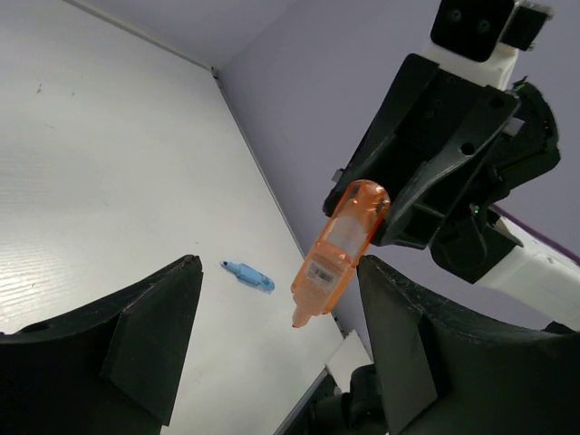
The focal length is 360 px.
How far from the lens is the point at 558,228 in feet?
2.07

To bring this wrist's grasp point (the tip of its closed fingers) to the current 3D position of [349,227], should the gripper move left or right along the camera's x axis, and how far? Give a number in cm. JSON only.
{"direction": "right", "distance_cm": 3.2}

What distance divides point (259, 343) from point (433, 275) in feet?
1.34

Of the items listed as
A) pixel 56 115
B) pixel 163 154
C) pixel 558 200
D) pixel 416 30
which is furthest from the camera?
pixel 416 30

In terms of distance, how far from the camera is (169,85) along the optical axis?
0.66m

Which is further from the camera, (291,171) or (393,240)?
(291,171)

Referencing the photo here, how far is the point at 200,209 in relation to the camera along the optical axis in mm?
564

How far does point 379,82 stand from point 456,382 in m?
0.78

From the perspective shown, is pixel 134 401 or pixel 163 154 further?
pixel 163 154

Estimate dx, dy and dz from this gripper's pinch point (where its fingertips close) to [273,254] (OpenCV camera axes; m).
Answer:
(-0.031, 0.045, 0.536)

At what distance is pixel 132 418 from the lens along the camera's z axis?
0.09 meters

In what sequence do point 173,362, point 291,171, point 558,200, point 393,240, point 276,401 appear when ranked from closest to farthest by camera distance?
1. point 173,362
2. point 393,240
3. point 276,401
4. point 558,200
5. point 291,171

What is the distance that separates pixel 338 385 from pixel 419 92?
56.9 centimetres

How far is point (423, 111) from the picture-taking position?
0.22 metres

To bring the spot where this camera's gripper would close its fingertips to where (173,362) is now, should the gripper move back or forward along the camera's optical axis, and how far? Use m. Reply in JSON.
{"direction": "back", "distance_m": 0.034}

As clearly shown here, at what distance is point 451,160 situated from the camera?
185 millimetres

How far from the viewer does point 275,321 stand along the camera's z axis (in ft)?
1.92

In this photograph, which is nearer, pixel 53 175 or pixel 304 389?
pixel 53 175

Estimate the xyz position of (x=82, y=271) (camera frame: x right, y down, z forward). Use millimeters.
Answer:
(-212, 49, 356)

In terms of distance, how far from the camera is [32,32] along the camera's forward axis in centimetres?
44.9

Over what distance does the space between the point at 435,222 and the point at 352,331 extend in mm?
637

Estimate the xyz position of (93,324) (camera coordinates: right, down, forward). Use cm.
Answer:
(-4.3, 2.2, 7.6)

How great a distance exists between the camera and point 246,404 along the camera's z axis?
44.8 centimetres

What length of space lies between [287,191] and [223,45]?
38.4 centimetres

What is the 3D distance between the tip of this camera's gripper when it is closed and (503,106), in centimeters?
15.5

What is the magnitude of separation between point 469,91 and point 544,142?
10.5 cm

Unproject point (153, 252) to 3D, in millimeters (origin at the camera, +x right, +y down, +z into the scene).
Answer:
(-174, 37, 443)
